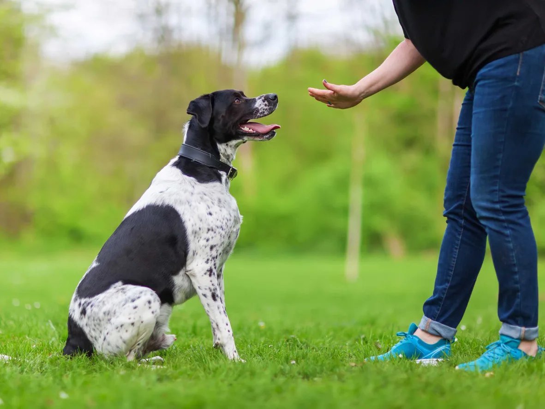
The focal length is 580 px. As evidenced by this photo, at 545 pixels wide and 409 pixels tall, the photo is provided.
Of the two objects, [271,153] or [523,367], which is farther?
[271,153]

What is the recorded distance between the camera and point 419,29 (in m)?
3.01

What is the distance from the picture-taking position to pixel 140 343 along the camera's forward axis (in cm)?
332

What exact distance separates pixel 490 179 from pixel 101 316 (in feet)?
7.12

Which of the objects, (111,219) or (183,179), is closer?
(183,179)

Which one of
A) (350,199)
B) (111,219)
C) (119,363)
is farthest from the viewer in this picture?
(111,219)

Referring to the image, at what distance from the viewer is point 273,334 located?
4438 millimetres

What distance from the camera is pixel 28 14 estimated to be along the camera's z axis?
21156mm

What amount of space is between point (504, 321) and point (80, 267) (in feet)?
52.2

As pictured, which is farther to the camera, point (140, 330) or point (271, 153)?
point (271, 153)

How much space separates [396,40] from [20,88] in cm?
1437

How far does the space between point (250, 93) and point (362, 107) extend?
38.6 feet

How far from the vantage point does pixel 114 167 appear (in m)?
29.7

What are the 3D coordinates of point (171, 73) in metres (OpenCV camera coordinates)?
(-4.78, -6.21, 27.77)

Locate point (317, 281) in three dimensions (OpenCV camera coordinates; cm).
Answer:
(130, 222, 1680)

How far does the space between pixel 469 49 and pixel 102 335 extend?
2452 mm

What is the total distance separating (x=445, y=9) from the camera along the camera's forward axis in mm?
2898

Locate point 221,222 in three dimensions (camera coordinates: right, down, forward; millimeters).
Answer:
(-317, 113, 3621)

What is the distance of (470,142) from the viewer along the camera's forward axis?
316 cm

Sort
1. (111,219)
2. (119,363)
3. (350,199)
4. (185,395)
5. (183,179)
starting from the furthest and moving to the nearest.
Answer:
(111,219), (350,199), (183,179), (119,363), (185,395)

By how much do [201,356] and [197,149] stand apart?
53.1 inches

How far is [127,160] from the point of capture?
29.2m

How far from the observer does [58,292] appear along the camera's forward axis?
36.9 ft
